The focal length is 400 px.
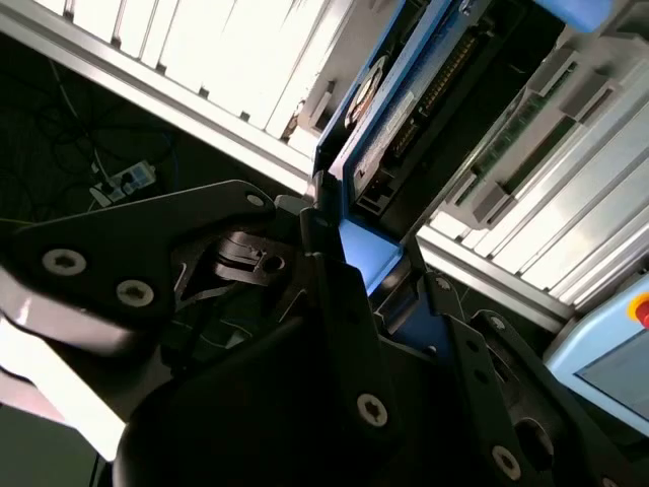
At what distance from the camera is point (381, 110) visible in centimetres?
14.5

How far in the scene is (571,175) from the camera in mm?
362

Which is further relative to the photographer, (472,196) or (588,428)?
(472,196)

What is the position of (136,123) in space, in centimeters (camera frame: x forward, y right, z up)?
(121.3, -56.8, 36.0)

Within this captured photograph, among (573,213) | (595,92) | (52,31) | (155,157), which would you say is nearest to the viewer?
(595,92)

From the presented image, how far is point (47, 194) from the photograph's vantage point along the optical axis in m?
1.334

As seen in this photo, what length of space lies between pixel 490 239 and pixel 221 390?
38.5 centimetres

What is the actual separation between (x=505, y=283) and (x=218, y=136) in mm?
329

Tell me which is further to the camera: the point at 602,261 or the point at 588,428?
the point at 602,261

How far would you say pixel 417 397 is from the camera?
8.2cm

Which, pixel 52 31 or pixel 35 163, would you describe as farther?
pixel 35 163

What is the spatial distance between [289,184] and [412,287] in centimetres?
27.3

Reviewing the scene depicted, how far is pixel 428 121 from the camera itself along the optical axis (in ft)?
0.397

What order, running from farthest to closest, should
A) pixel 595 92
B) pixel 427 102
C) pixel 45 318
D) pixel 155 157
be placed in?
1. pixel 155 157
2. pixel 595 92
3. pixel 427 102
4. pixel 45 318

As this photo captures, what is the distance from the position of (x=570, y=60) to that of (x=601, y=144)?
9.8 cm

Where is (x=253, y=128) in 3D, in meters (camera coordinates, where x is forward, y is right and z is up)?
(0.360, -0.063, 0.101)

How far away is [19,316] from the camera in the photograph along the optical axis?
64mm

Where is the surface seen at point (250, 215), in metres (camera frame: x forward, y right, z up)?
(0.105, -0.019, 0.007)

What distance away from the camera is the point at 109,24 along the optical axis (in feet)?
1.058

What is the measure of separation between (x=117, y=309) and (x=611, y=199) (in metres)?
0.435

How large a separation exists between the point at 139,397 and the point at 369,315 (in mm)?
47

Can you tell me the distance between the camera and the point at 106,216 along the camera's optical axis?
0.264 feet

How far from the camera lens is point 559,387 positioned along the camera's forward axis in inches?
4.07
